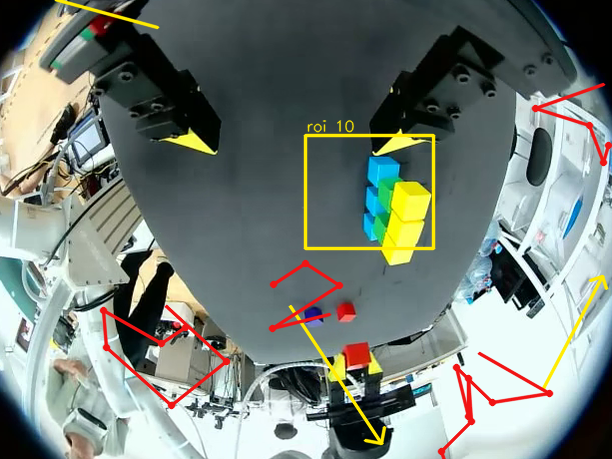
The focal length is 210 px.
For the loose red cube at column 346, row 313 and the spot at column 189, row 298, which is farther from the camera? spot at column 189, row 298
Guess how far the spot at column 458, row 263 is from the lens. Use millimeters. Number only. 432
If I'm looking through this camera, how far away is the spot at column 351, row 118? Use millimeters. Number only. 214
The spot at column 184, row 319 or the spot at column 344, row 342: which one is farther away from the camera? spot at column 184, row 319
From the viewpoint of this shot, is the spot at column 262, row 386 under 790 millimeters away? No
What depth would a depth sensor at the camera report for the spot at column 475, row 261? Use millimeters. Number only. 1245
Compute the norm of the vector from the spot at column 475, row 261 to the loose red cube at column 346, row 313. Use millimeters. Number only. 1503
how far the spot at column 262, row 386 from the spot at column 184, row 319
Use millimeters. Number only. 958
